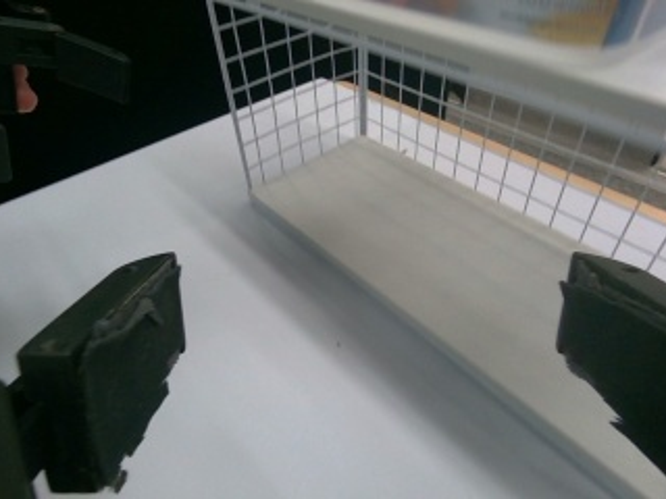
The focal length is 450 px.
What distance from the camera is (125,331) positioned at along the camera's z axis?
2.67 inches

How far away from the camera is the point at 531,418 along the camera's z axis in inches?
10.43

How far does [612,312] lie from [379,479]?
0.216 metres

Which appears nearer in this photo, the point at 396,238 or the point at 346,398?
the point at 346,398

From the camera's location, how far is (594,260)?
8.5cm

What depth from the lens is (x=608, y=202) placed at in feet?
1.371

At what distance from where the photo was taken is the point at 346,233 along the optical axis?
1.271ft

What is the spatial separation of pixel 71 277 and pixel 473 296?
13.27 inches

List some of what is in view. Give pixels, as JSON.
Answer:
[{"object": "rack", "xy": [298, 92]}]

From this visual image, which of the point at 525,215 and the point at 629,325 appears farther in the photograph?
the point at 525,215

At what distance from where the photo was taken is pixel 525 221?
383 millimetres

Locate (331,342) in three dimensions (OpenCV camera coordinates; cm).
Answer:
(-0.1, 6.7, 32.5)

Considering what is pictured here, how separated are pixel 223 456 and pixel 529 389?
0.189 metres

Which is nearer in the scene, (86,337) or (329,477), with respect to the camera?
(86,337)

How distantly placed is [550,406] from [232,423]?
7.62 inches

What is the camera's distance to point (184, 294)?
0.371 m

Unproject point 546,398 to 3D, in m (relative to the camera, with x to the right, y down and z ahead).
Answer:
(0.127, 0.088, 0.267)

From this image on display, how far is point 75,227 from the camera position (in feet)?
1.462
